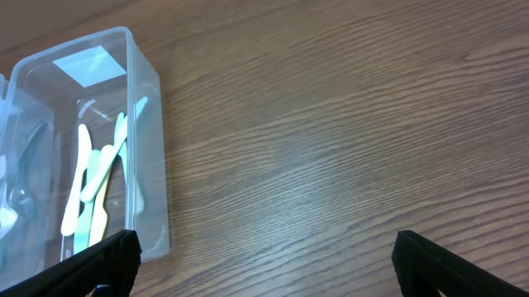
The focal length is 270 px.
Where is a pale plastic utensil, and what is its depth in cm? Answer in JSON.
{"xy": [69, 226], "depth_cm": 37.3}
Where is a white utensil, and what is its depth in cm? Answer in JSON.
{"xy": [88, 192], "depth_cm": 38.3}
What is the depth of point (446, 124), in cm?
32.9
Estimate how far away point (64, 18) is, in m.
0.567
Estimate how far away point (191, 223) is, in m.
0.347
